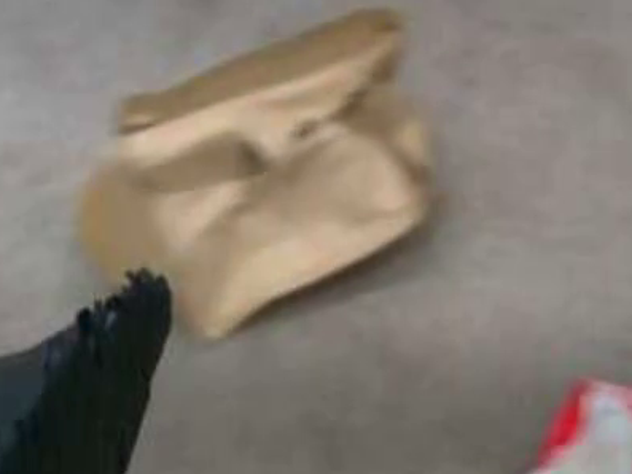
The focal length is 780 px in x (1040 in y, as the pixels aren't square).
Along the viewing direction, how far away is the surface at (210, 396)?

It's 36.2 centimetres away.

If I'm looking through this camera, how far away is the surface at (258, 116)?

Roughly 37.0 centimetres from the viewpoint.

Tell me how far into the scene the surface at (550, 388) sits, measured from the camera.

Its depth is about 33.6 centimetres.

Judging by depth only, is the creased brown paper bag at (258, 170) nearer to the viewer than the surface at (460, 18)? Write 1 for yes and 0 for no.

1

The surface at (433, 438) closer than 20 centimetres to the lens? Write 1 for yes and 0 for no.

0

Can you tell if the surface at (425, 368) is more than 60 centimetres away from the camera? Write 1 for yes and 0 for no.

0

